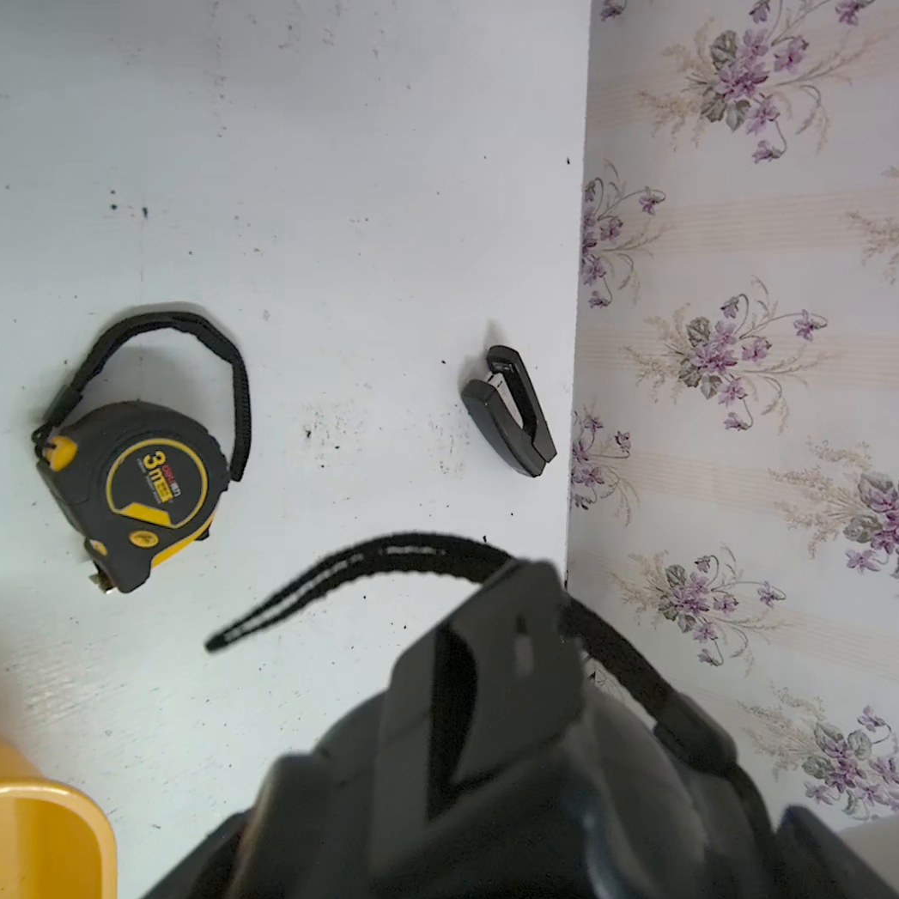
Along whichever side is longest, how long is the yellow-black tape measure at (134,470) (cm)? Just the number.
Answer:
10.7
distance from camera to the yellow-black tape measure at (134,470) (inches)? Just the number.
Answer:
9.4
